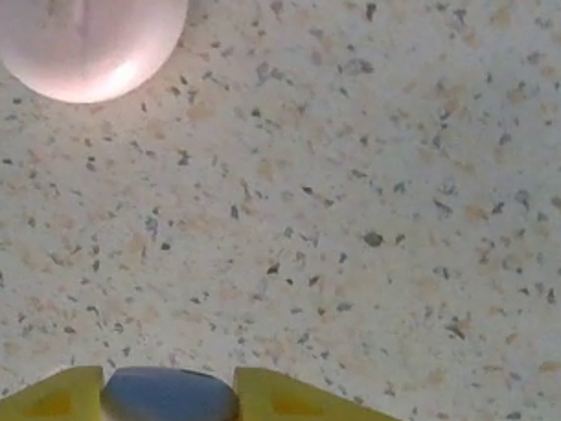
The surface at x=538, y=37 has a depth from the camera of 15 centimetres.
The distance between the lens and the surface at x=118, y=133 is 17 centimetres.
The distance from the camera to the surface at x=4, y=212 comes out to 18 centimetres.
From where the picture was taken, the surface at x=501, y=265 is about 15 centimetres away.
The camera sees the surface at x=216, y=135 at a depth of 16 centimetres.
From the surface at x=4, y=212 to the surface at x=501, y=265 it is 12 centimetres.
Between the surface at x=538, y=37 and the surface at x=372, y=153, the distance is 4 centimetres.
